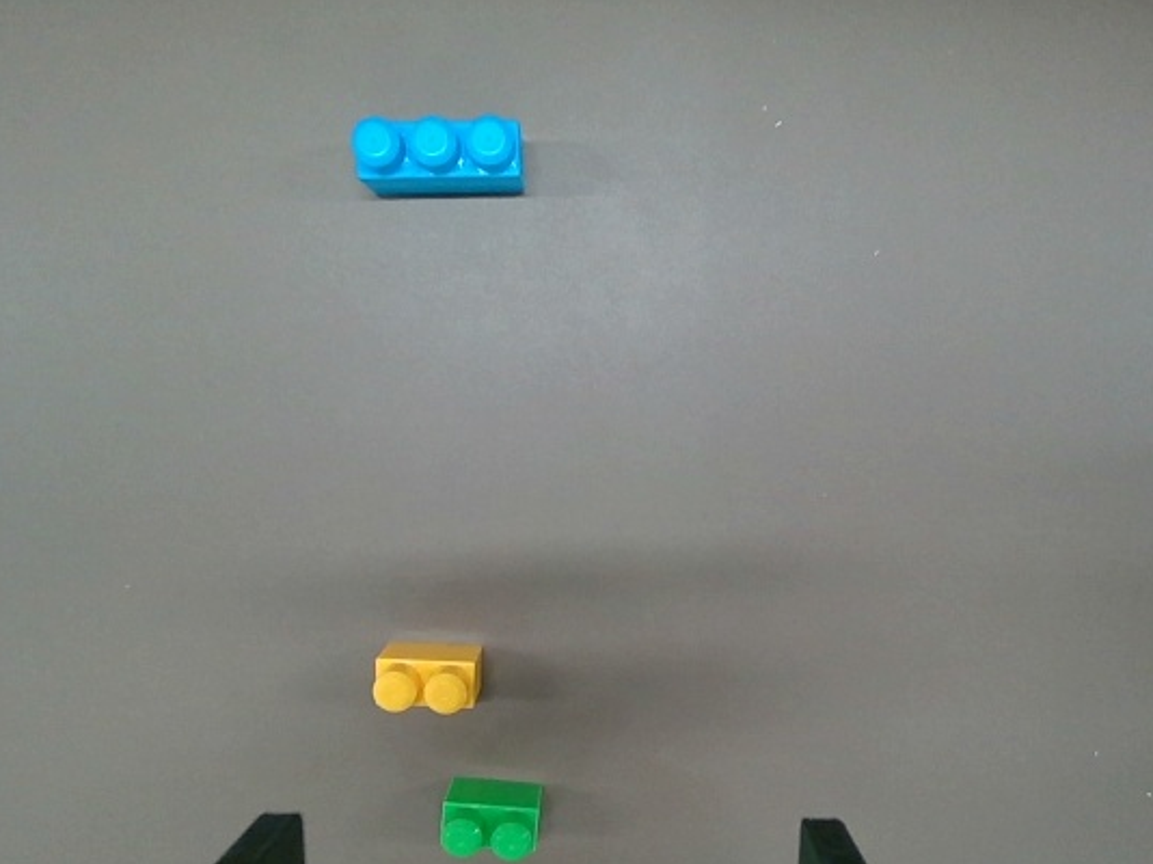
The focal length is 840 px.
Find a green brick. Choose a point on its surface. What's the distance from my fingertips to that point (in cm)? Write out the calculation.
Where the fingertips would meet: pixel (556, 835), depth ≈ 16.4 cm
Green brick: pixel (491, 817), depth ≈ 53.7 cm
Ahead = object depth − fingertip depth = 53.7 − 16.4 = 37.3 cm
Right of the fingertips ≈ -6.5 cm
Down from the fingertips ≈ 12.9 cm
Total distance = √(ahead² + right² + down²) = √(37.3² + (-6.5)² + 12.9²) = 40.0 cm
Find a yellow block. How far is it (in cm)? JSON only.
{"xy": [432, 675], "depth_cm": 52.4}
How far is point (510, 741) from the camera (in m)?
0.58
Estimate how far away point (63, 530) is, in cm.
54.4
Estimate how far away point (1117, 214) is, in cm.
53.7
